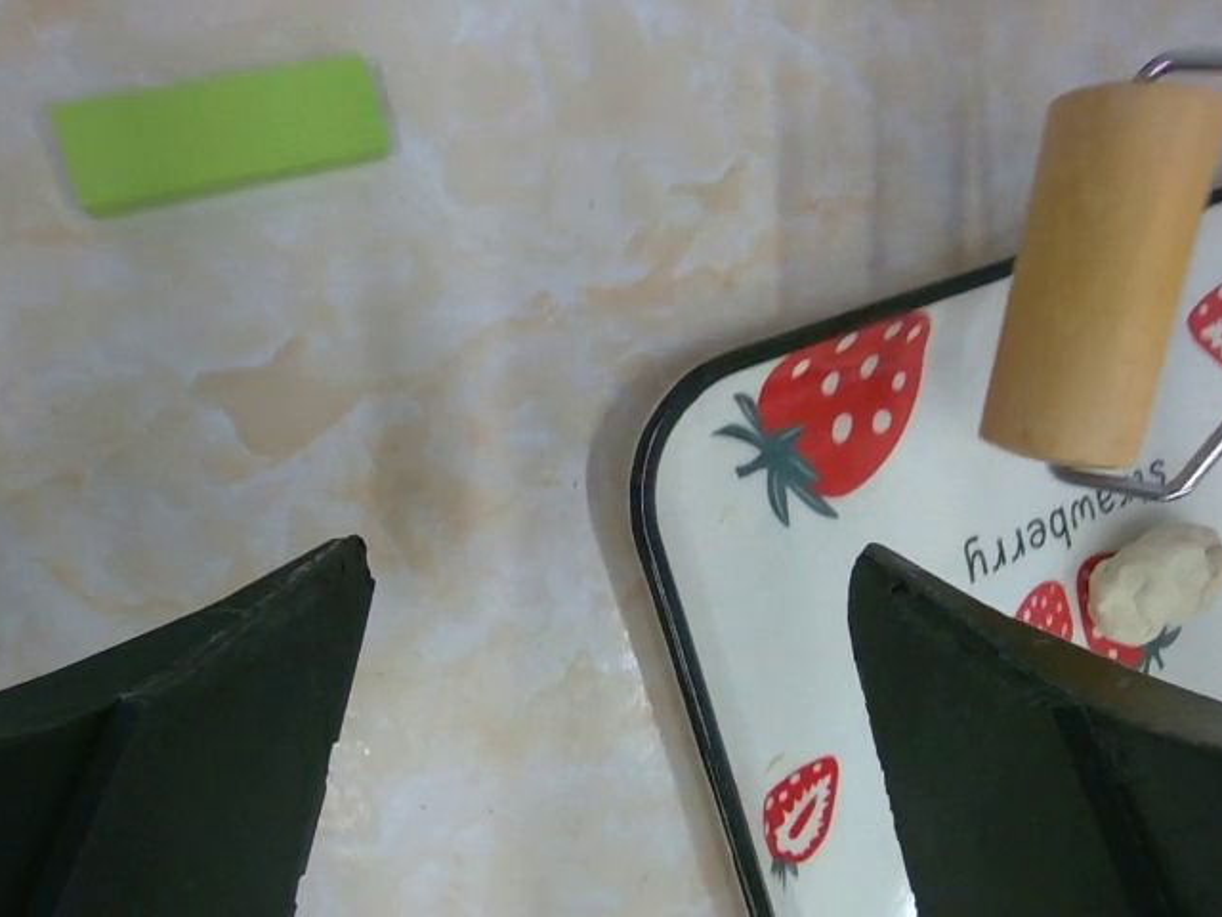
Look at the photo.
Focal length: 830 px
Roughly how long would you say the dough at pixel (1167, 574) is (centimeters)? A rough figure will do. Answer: 6 centimeters
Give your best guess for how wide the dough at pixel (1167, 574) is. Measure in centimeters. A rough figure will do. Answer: 3 centimeters
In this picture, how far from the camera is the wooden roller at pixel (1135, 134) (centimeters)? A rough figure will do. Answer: 20 centimeters
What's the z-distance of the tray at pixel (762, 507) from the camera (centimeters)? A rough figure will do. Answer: 27 centimeters
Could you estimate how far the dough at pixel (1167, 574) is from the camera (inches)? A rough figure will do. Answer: 12 inches
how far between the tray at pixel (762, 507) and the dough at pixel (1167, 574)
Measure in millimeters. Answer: 164 millimeters
